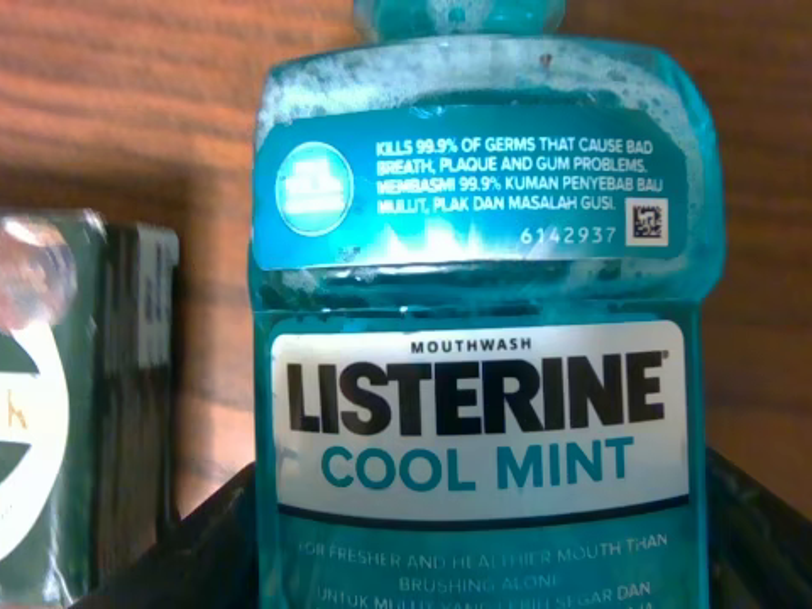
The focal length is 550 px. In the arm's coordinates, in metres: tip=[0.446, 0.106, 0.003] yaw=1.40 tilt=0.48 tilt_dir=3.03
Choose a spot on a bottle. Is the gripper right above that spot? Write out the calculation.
Bottle: at (486, 251)
Going straight down, the gripper lands at: (455, 503)
Error right in the picture ≈ 0.004 m
Error up in the picture ≈ 0.039 m
Picture right, in the arm's axes = (cos(yaw), sin(yaw)) = (cos(1.40), sin(1.40)) = (0.170, 0.985)
Picture up, in the arm's axes = (-sin(yaw), cos(yaw)) = (-0.985, 0.170)
Move = error right · picture right + error up · picture up = 0.004 · (0.170, 0.985) + 0.039 · (-0.985, 0.170) = (-0.038, 0.011) m
New position = tip + move = (0.446, 0.106) + (-0.038, 0.011) = (0.408, 0.117) m
Distance to move = √((-0.038)² + 0.011²) = 0.040 m
Lined up (within 0.02 m)? 0.040 ≥ 0.02, so no
